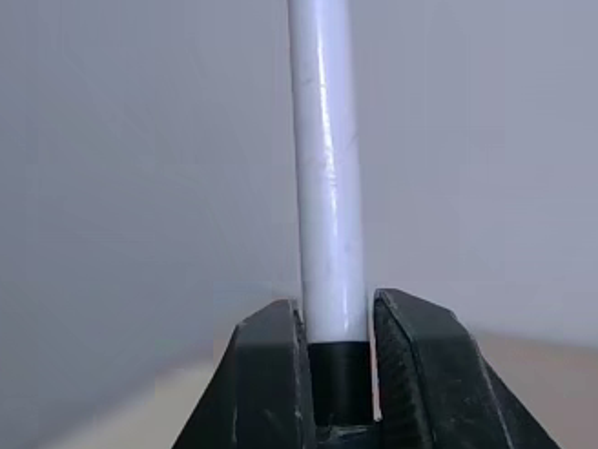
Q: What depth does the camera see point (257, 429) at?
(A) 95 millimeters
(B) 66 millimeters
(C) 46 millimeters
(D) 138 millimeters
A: B
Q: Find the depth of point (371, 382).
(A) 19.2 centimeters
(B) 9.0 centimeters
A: B
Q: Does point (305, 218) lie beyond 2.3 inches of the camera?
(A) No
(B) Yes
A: B
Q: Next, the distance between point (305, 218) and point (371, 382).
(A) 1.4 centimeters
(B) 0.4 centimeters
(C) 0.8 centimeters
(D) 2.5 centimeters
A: D
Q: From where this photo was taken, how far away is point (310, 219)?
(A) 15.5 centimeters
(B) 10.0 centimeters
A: B
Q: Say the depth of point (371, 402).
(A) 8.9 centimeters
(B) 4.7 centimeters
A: A
